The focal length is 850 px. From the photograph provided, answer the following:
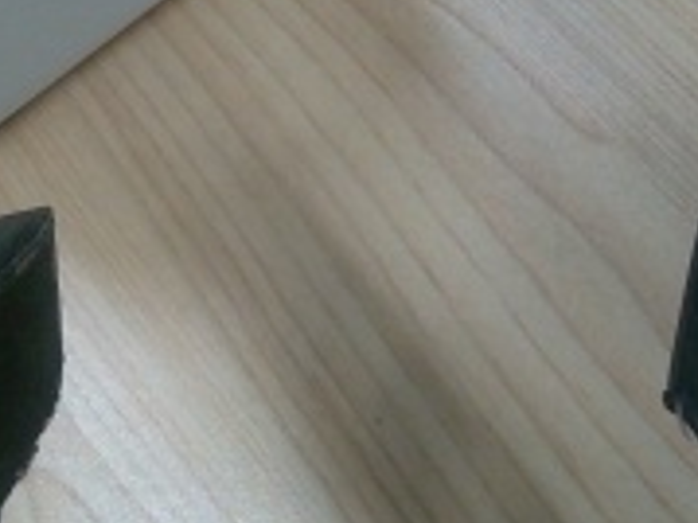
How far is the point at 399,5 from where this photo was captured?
0.18m

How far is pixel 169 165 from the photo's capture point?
7.01 inches

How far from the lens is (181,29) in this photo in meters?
0.18

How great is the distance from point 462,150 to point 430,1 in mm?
34

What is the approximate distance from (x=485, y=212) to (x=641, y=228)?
2.9cm

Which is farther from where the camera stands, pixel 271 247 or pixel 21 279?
pixel 271 247

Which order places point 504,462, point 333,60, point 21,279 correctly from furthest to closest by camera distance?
point 333,60 > point 504,462 > point 21,279

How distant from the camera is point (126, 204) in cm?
17.7

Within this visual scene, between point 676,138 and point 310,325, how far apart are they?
0.08m

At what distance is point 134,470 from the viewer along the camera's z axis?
0.538ft

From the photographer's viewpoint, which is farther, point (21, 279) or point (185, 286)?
point (185, 286)

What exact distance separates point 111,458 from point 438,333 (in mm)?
68

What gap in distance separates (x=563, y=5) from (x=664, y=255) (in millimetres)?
56

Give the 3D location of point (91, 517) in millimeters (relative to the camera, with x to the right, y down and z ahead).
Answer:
(-50, 49, 163)

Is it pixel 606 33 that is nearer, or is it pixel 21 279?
pixel 21 279

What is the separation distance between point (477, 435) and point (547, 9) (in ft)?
0.29

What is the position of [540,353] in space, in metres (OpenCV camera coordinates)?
(0.035, 0.017, 0.163)

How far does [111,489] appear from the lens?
0.16 meters

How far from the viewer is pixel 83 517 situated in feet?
0.53

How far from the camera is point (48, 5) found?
0.16m

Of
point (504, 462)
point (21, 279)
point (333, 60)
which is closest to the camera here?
point (21, 279)

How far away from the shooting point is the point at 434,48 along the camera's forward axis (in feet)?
0.59

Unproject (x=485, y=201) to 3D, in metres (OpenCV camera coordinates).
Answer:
(0.027, -0.012, 0.170)
